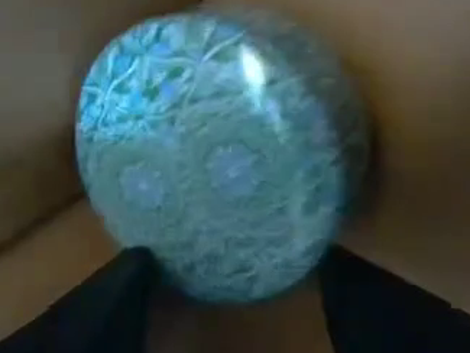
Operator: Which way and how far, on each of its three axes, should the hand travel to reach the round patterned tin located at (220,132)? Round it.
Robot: Left: 1 cm; up: 3 cm; back: 0 cm
